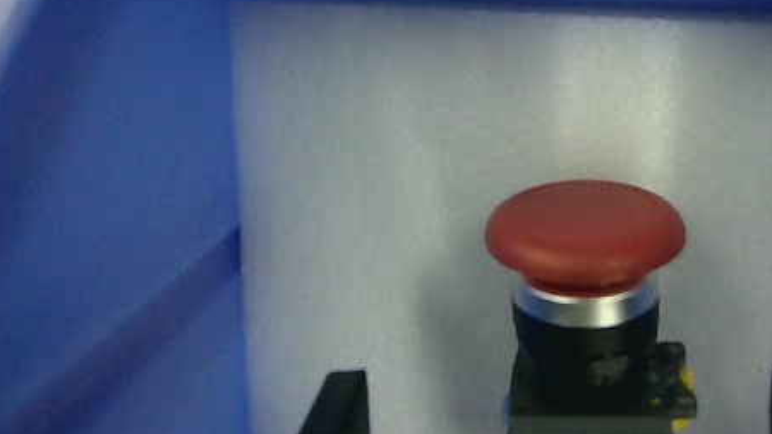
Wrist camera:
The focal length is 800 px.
Q1. What's the depth to the red button at (585, 239)?
A1. The red button at (585, 239) sits about 5.8 inches away.

Q2. How much is the width of the red button at (585, 239)?
A2. The red button at (585, 239): about 1.5 inches.

